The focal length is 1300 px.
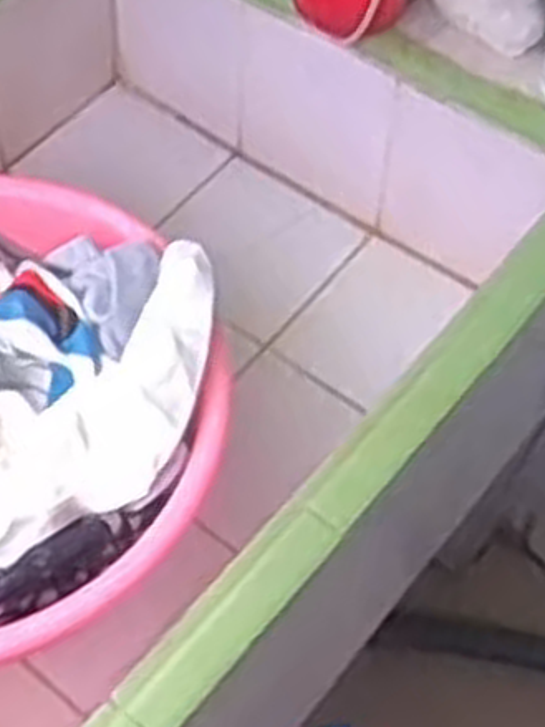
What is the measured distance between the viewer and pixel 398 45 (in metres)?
1.05

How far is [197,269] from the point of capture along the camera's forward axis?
911 millimetres

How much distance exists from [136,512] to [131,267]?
0.18m

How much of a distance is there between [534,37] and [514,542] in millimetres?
861

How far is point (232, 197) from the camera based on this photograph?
1.26m

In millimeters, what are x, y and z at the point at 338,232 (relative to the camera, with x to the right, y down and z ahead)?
(61, -121, 1205)

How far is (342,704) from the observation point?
1473 mm

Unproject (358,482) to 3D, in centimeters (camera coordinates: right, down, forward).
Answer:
(5.1, 6.9, 79.9)

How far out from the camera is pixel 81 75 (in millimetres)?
1253

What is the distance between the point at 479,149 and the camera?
102.5cm

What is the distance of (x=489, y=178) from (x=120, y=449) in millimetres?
385

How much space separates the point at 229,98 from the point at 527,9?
31.7 centimetres

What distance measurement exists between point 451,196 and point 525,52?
0.14 m

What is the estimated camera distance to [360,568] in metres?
1.42

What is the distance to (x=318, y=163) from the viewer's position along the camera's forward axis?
1175mm

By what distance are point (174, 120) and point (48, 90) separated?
12.7 centimetres

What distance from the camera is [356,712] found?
148.4 centimetres

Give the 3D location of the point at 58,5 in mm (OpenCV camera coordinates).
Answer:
(-195, -325, 1152)
